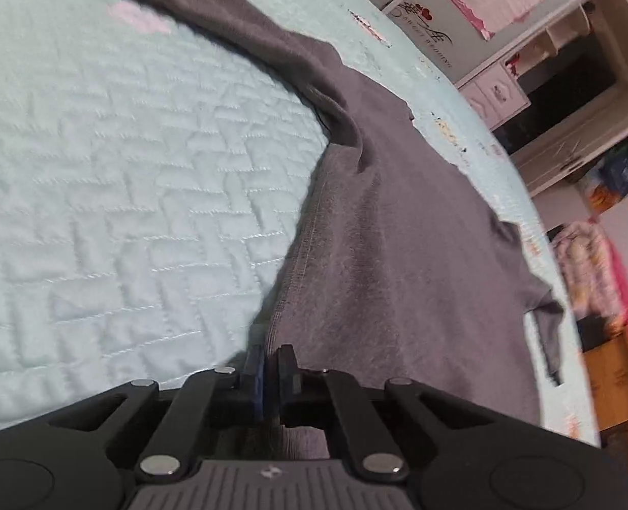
[request] What's the depth of point (587, 265) in this frame?
[reply] 154.8 centimetres.
[request] What's the depth of point (52, 109) in this frame?
[reply] 14.0 centimetres.
[request] What's the depth of point (361, 437) in this frame?
[reply] 7.0 centimetres.
[request] What's the depth of point (341, 358) in this frame?
[reply] 18.9 centimetres.
